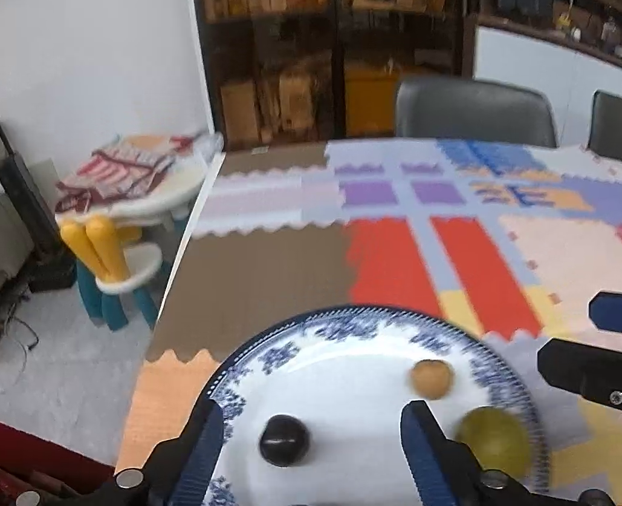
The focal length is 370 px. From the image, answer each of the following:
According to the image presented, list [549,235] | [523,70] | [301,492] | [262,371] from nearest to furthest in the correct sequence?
[301,492]
[262,371]
[549,235]
[523,70]

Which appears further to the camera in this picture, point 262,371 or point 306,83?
point 306,83

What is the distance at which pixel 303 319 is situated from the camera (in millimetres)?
265

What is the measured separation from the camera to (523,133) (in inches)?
25.25

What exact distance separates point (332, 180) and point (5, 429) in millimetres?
479

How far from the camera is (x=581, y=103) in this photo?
1.00 m

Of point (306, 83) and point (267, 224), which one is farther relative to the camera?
point (306, 83)

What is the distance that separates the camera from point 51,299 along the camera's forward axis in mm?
1477

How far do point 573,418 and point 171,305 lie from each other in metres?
0.33

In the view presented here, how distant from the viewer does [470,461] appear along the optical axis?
0.07m

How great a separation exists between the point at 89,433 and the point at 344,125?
129.8cm

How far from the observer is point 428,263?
0.33 m

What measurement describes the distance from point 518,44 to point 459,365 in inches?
45.49

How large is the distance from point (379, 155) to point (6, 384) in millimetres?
1576

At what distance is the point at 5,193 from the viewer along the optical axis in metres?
1.35

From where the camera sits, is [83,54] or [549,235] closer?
[549,235]

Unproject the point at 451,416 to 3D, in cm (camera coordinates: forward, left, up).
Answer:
(20.4, -8.9, -9.9)

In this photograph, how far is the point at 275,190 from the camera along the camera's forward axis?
47.1 centimetres

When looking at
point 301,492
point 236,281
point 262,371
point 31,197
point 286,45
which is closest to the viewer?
point 301,492

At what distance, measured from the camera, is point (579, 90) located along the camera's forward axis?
970 mm

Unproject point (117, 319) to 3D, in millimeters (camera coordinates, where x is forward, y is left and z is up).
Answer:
(1260, 735, -228)

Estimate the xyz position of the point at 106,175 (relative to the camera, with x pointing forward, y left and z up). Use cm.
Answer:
(117.8, 72.9, 30.5)

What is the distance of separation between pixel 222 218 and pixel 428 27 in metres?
1.19
